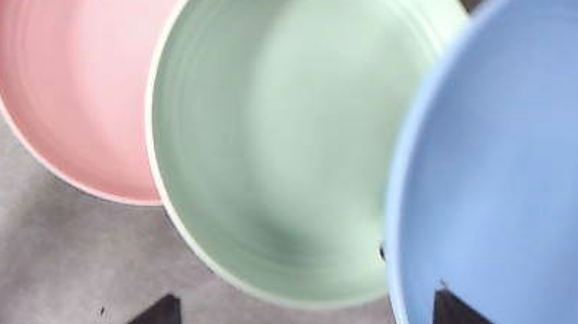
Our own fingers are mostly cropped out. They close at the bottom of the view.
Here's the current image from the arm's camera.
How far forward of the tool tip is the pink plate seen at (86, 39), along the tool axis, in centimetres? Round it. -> 33 centimetres
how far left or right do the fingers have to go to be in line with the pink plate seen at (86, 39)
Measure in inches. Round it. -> left: 6 inches
